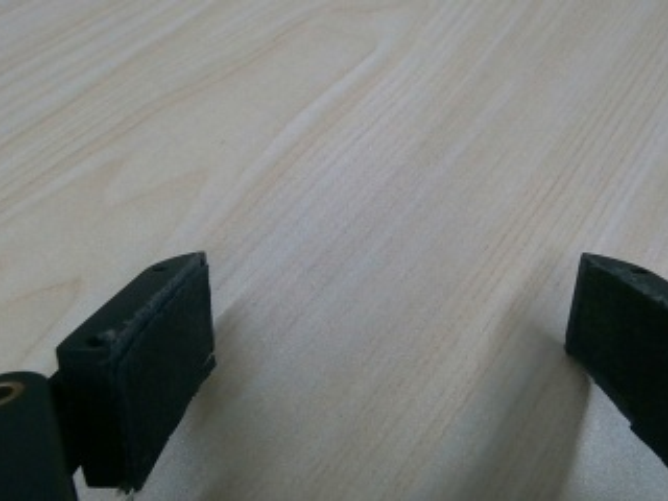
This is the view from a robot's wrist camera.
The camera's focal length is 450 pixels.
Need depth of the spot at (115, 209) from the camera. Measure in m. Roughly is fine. 0.12
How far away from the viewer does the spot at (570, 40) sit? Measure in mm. 149
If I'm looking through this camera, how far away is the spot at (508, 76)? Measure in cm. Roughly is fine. 14
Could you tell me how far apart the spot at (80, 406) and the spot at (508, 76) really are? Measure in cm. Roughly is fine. 14
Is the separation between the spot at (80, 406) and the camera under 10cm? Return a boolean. true
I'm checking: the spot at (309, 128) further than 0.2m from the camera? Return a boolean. false
